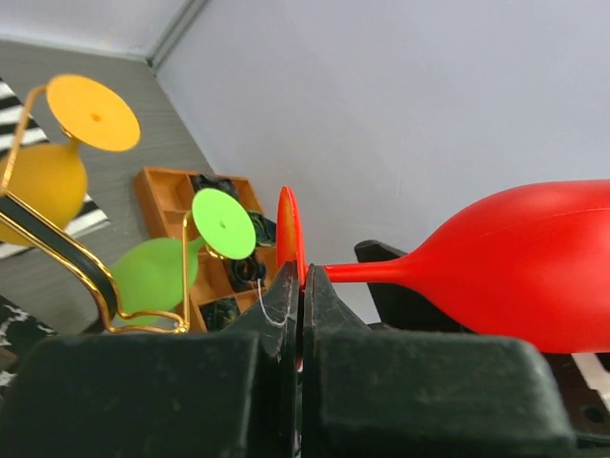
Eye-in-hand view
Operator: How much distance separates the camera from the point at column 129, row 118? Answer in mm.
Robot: 336 mm.
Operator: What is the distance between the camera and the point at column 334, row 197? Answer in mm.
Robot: 799 mm.
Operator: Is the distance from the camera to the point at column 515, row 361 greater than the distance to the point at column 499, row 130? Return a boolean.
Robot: False
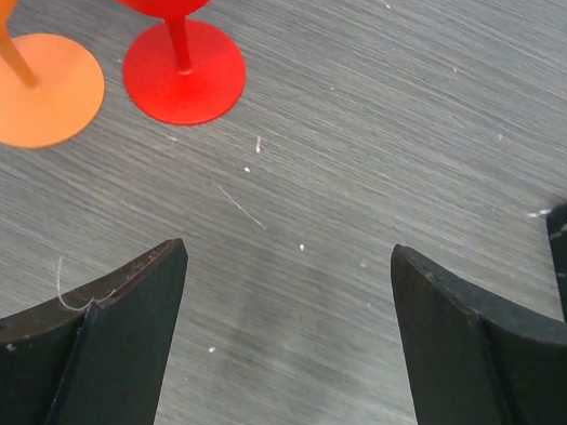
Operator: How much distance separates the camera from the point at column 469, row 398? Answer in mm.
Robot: 85 mm.
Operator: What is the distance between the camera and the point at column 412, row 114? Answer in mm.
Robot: 274 mm.
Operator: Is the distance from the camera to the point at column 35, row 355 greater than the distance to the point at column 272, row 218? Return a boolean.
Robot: False
